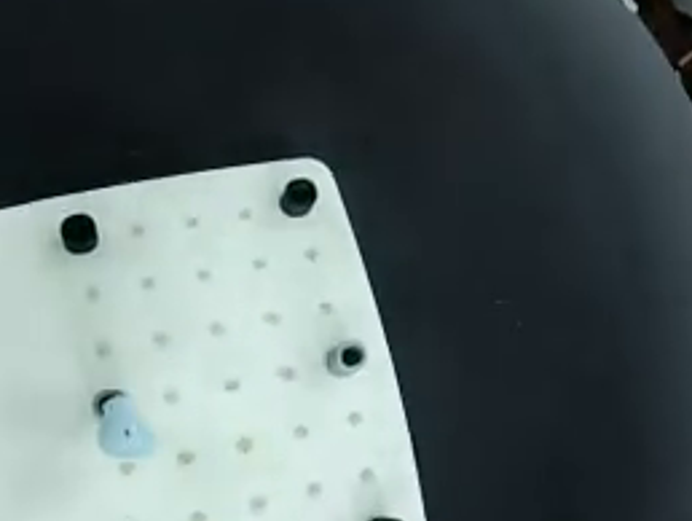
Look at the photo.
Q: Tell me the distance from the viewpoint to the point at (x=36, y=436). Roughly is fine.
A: 6 inches
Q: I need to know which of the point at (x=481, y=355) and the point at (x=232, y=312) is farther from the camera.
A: the point at (x=481, y=355)
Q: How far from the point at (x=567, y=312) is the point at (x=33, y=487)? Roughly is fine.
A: 9 inches
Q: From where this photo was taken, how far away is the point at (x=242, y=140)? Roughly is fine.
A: 9 inches
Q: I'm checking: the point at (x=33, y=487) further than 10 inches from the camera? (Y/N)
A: N
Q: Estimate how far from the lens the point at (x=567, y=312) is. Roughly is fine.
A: 10 inches
